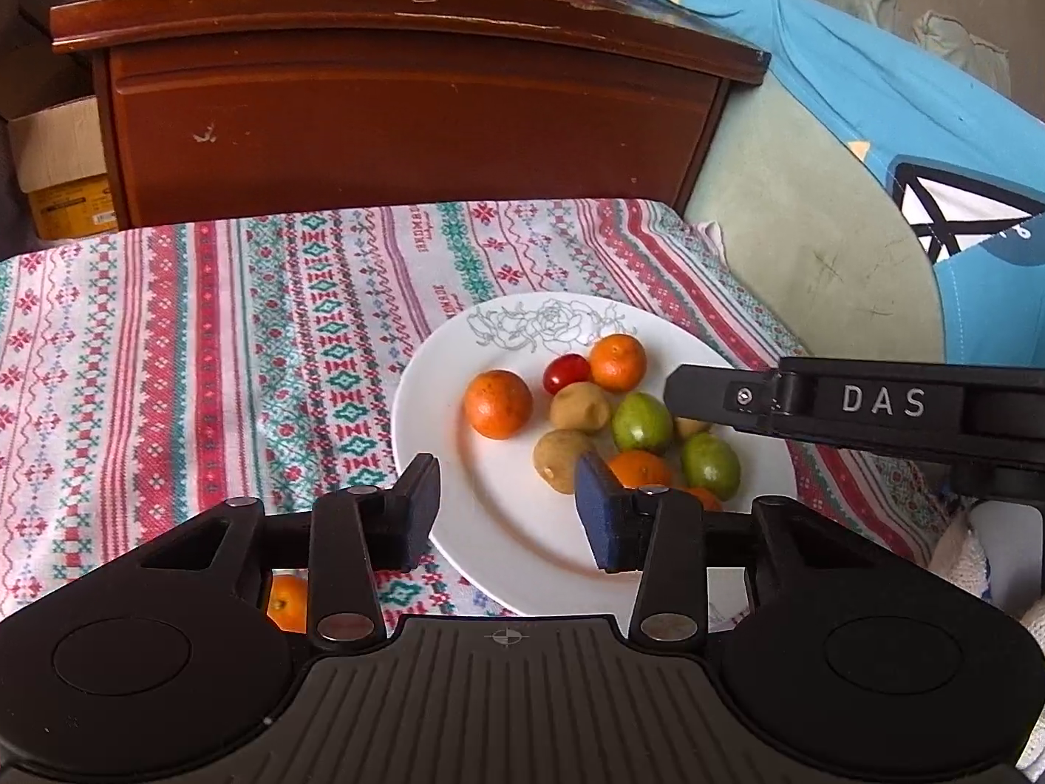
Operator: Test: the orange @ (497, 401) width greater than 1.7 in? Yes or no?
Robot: No
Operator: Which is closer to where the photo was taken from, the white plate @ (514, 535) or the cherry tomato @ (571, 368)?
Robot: The white plate
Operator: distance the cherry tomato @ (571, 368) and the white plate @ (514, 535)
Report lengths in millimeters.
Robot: Roughly 93 mm
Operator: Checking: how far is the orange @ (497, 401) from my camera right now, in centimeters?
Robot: Roughly 23.9 cm
